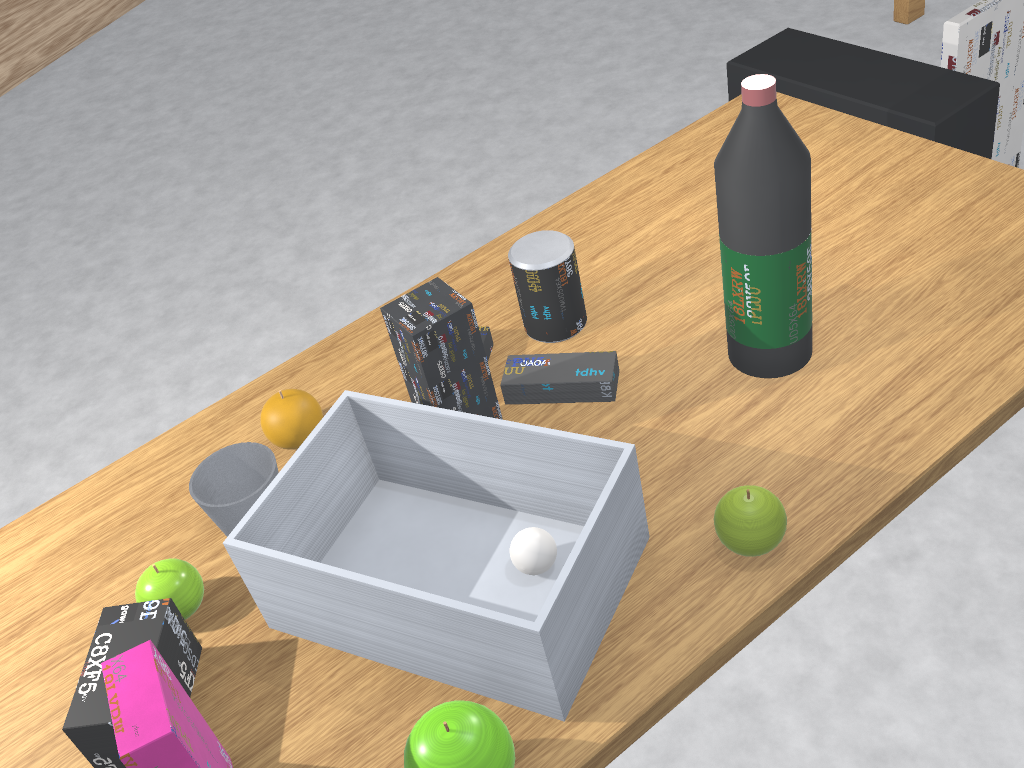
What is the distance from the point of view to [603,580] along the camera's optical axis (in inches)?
34.91

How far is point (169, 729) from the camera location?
2.356 feet

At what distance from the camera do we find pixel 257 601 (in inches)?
37.72

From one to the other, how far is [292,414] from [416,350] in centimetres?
21.2

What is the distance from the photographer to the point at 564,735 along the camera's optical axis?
846mm

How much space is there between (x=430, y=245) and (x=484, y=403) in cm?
171.0

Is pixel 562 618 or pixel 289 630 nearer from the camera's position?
pixel 562 618

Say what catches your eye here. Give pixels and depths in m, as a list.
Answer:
- box [560,378]: 1.129 m
- ball [533,551]: 0.942 m

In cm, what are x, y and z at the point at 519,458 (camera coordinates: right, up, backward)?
(0.7, -6.8, -97.7)

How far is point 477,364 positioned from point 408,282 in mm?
1611

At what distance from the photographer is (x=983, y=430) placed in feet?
3.341

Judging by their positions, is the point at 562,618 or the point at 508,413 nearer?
the point at 562,618

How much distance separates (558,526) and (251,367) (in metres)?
1.608

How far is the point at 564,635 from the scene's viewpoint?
0.826 metres

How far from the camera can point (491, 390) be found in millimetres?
1064

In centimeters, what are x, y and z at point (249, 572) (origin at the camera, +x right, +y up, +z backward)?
(-22.7, -16.3, -92.5)

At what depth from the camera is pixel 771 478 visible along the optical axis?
3.307ft

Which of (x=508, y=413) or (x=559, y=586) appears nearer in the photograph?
(x=559, y=586)
